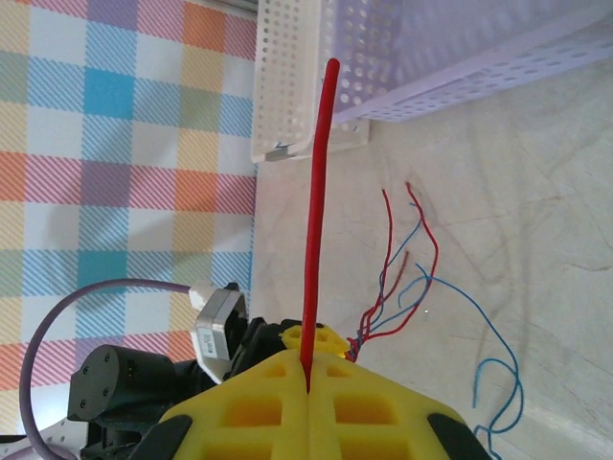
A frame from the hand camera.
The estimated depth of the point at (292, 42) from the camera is 601 mm.
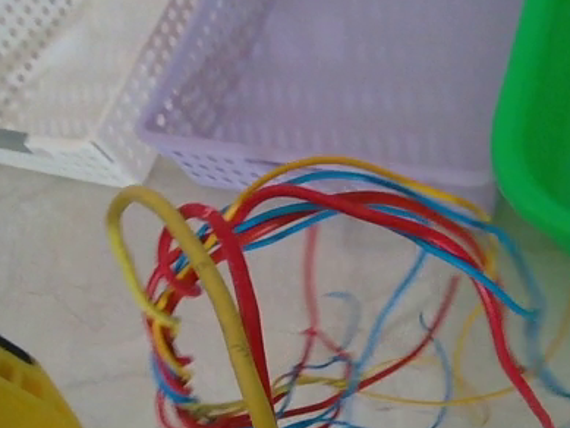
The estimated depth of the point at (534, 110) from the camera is 323 mm.
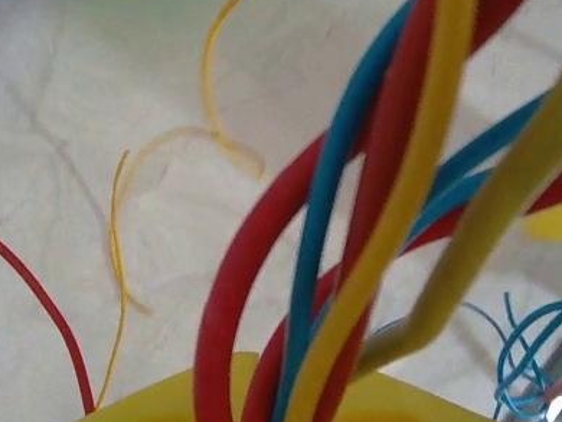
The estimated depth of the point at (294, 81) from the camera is 340 mm.
